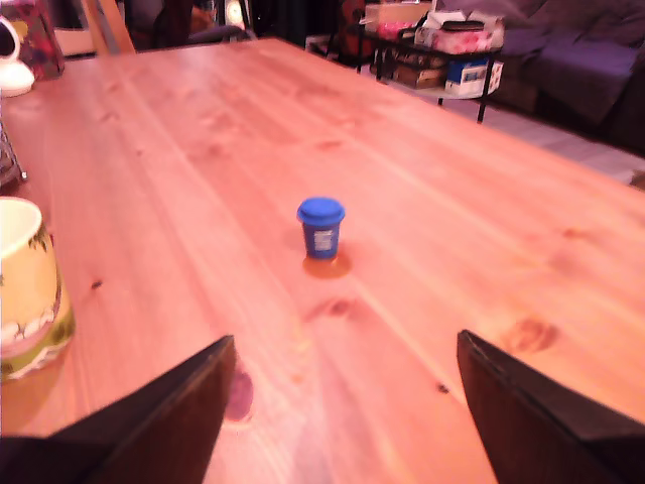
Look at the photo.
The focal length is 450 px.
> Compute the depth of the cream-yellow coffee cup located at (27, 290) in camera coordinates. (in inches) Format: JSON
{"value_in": 9.6}
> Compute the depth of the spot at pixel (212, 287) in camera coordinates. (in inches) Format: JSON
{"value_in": 13.0}
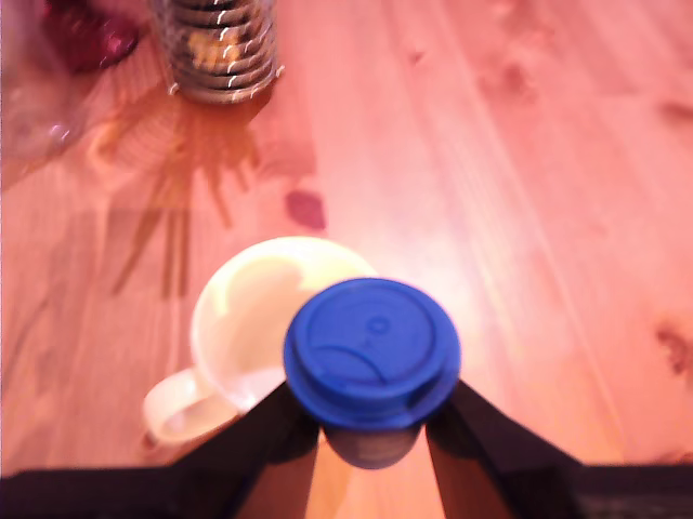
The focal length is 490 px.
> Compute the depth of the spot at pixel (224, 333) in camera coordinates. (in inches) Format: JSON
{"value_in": 8.6}
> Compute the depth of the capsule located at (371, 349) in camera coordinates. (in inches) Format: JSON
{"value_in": 3.6}
